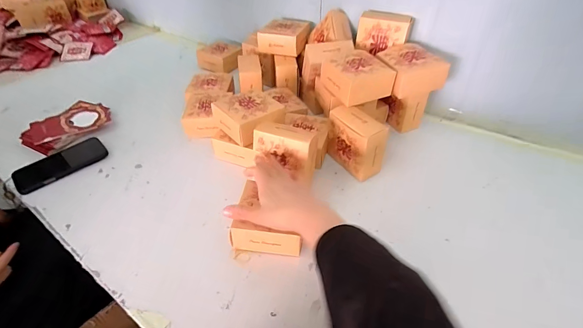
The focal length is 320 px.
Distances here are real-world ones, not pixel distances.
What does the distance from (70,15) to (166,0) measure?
0.402m

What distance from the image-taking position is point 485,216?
20.13 inches

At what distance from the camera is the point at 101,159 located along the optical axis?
653 mm

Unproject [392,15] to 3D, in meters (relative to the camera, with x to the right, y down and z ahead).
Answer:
(0.209, -0.307, 0.661)

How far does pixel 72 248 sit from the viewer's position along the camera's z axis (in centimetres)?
49.8

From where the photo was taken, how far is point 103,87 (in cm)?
88.8

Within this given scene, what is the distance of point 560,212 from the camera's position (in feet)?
1.624

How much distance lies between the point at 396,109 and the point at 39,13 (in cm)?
139.2

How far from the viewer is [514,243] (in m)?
0.485

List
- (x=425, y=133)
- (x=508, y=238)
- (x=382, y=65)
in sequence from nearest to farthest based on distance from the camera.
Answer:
1. (x=508, y=238)
2. (x=382, y=65)
3. (x=425, y=133)

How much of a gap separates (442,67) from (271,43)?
390 mm

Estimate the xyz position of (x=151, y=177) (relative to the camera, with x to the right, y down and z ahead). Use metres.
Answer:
(-0.268, 0.025, 0.612)

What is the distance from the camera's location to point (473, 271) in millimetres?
465

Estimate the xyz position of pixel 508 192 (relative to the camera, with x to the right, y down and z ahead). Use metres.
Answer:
(0.367, 0.048, 0.538)

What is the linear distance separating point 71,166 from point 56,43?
69.9cm

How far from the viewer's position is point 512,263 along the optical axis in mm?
463

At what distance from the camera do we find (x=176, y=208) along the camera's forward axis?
548 millimetres

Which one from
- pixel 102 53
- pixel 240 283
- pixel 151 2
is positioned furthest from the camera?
pixel 151 2

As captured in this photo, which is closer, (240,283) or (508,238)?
(240,283)

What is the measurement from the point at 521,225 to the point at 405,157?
0.222 metres

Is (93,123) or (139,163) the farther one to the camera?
(93,123)

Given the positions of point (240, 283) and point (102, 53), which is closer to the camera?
point (240, 283)

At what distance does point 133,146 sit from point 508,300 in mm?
713
